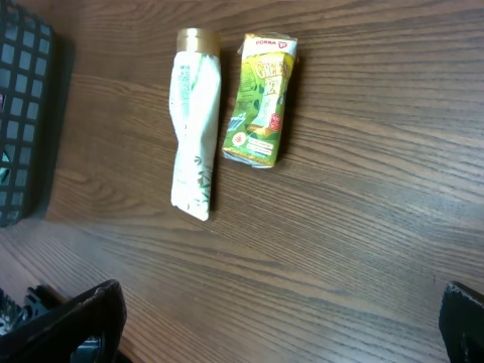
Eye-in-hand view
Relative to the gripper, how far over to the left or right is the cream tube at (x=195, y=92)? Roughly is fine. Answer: left by 10 cm
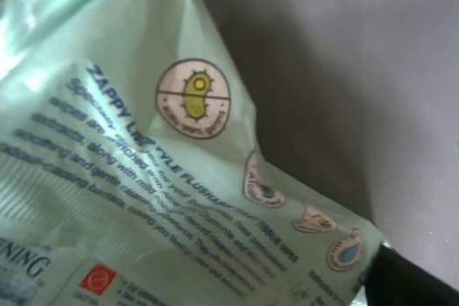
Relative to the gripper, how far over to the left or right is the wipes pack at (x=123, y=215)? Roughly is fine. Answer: left by 3 cm
